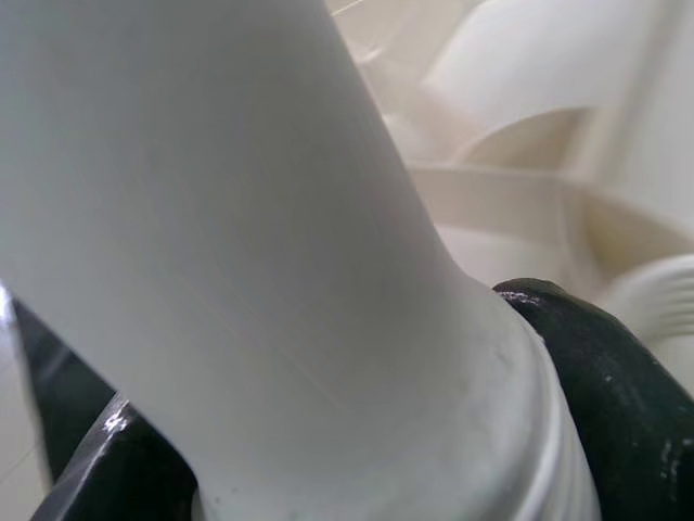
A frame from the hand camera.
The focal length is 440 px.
The distance between the lens and point <45, 46> is 3.9 centimetres.
The direct distance between point <137, 292> and point <50, 197> works out to 1.5 centimetres.
In camera coordinates, point <593, 356> has a depth of 5.8 centimetres.
